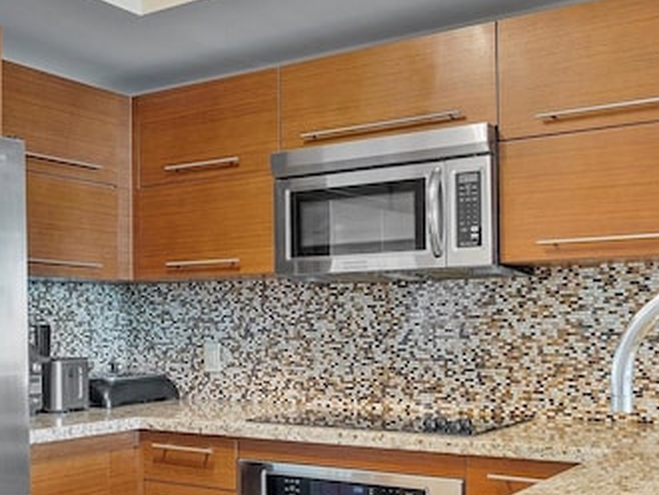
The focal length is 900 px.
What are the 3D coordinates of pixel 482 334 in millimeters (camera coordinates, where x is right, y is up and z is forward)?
(515, -300, 3173)

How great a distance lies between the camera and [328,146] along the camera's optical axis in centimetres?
308

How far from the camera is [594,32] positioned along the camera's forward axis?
9.01 ft

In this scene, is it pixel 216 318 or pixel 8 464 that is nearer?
pixel 8 464

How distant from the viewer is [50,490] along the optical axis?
105 inches

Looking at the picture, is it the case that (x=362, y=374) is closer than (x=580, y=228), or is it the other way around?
(x=580, y=228)

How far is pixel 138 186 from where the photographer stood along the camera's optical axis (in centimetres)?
348

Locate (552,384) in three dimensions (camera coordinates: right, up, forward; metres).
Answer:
(0.72, -0.45, 3.05)

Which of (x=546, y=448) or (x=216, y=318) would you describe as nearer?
(x=546, y=448)

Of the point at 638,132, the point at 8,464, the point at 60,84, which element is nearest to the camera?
the point at 8,464

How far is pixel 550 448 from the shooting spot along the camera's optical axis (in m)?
2.43

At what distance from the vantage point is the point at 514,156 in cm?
283

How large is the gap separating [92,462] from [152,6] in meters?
1.49

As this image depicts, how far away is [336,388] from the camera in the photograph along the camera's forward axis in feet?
11.2

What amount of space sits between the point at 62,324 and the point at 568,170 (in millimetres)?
1968

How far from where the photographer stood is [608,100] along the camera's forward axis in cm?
271

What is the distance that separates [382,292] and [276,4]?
1086 millimetres

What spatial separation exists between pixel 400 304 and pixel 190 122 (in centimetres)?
103

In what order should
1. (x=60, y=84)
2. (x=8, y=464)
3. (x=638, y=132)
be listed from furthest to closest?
(x=60, y=84)
(x=638, y=132)
(x=8, y=464)

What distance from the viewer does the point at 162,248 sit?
341 cm

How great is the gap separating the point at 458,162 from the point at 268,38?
2.96 ft

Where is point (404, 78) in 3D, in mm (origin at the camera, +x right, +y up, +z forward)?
(232, 537, 3004)

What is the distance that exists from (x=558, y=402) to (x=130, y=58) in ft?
6.53
